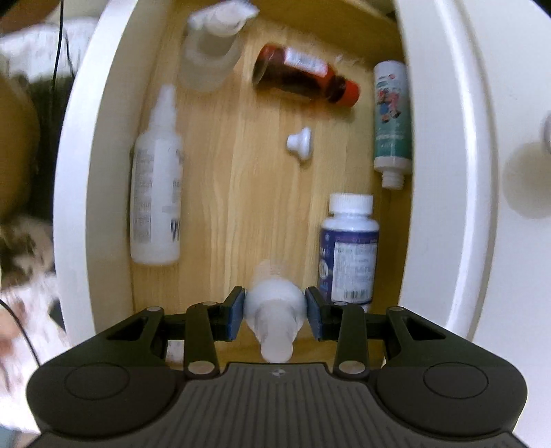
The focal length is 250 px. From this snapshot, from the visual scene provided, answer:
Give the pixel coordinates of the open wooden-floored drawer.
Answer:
(240, 172)

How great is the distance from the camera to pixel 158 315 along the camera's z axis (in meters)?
0.09

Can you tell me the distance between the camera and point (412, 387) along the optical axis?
4.4 cm

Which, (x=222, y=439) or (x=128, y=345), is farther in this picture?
(x=128, y=345)

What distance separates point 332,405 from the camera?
4.3cm

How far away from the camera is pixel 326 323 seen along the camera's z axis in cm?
10.0

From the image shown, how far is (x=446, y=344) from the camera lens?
57mm

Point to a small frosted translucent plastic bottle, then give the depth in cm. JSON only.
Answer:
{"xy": [275, 303], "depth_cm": 11.9}

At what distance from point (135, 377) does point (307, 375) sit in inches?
1.62

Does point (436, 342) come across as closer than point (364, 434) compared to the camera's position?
No

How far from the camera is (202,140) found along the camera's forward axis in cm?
24.1

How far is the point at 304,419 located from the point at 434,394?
0.096 feet

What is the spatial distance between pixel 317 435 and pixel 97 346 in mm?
62

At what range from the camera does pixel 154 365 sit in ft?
0.17

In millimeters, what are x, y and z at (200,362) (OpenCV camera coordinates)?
(-21, 34, 60)

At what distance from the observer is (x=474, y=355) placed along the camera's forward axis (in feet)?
0.16

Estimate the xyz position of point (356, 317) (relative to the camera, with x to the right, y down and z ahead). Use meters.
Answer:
(0.029, 0.031, 0.088)

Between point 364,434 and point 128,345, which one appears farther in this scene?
point 128,345

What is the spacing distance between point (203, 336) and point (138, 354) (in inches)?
0.90
